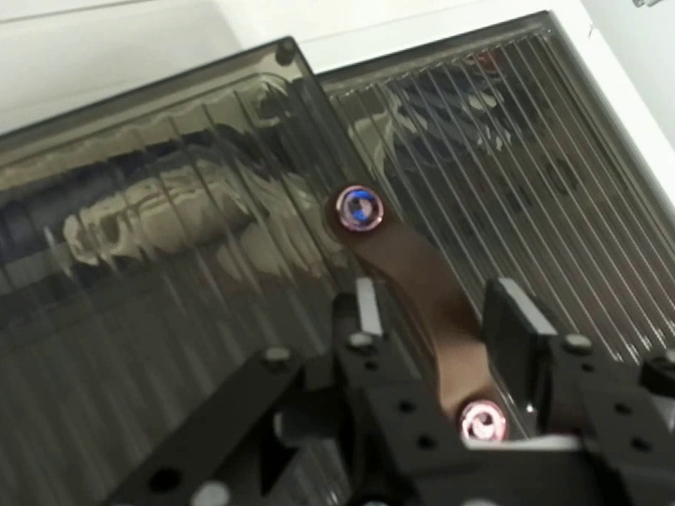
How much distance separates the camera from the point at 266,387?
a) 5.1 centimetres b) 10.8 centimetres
b) 10.8 centimetres
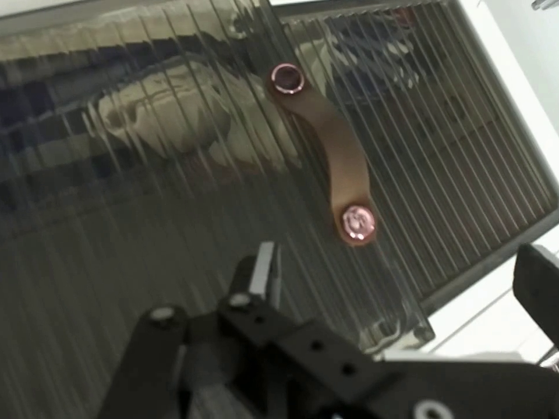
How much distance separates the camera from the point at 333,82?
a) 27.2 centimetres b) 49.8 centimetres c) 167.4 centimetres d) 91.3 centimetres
a) 27.2 centimetres
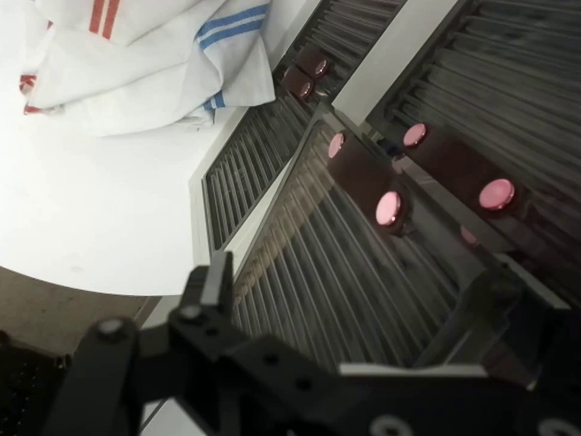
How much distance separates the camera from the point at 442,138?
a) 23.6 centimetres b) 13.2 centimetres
a) 23.6 centimetres
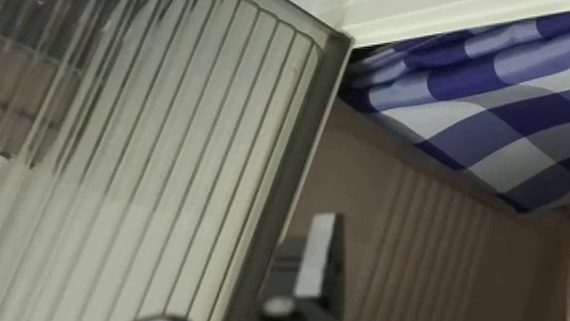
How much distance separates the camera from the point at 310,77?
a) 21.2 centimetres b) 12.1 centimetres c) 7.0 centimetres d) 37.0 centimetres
d) 37.0 centimetres
